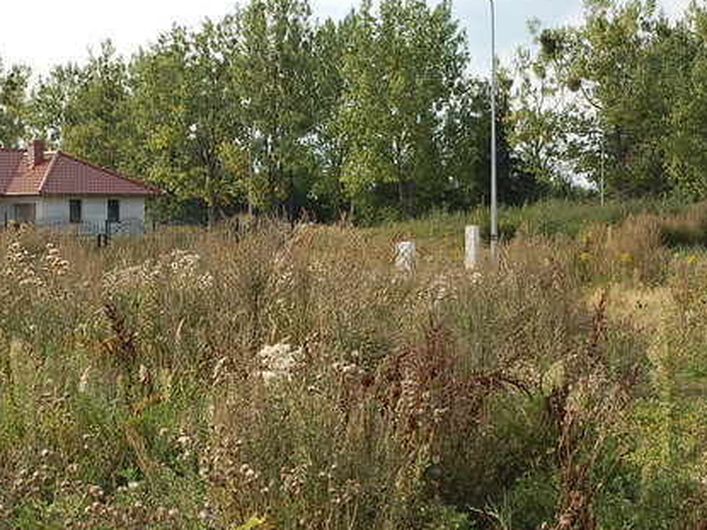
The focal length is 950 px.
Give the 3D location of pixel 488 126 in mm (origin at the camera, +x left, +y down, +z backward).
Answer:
(-6067, -6220, -42471)

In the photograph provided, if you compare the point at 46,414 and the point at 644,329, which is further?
the point at 644,329

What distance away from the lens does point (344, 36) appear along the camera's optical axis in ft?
145

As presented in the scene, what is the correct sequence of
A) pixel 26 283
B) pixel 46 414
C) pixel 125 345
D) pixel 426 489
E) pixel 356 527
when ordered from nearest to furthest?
pixel 356 527, pixel 426 489, pixel 46 414, pixel 125 345, pixel 26 283

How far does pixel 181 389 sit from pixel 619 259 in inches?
375

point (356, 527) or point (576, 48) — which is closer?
point (356, 527)

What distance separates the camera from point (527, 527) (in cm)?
420

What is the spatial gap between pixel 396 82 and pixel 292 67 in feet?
20.5

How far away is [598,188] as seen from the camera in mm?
44225

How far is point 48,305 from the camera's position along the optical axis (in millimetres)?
6998

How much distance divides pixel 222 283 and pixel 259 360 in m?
2.64

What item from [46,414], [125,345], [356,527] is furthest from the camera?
[125,345]

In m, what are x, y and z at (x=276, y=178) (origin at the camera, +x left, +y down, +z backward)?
(3.56, -4.06, -44.66)

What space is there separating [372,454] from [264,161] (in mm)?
41472

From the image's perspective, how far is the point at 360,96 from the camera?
3919 cm

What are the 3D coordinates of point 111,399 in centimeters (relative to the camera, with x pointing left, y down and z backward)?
(131, 73, -524)

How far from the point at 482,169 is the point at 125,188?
16133 mm

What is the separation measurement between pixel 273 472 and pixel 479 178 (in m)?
39.6

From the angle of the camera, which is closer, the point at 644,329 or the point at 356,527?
the point at 356,527

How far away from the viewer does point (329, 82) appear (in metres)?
44.2

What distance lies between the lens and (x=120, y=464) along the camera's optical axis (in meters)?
4.77

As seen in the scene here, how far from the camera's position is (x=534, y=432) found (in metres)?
4.84

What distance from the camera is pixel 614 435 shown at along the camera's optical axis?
4874mm
